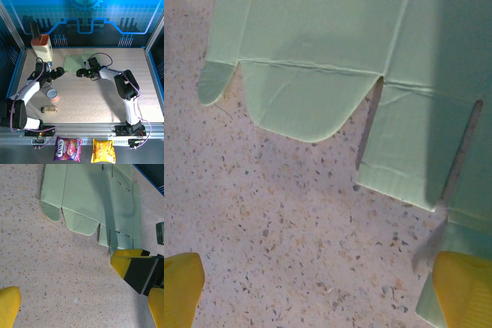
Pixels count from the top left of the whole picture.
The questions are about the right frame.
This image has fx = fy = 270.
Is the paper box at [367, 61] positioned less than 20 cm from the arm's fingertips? yes
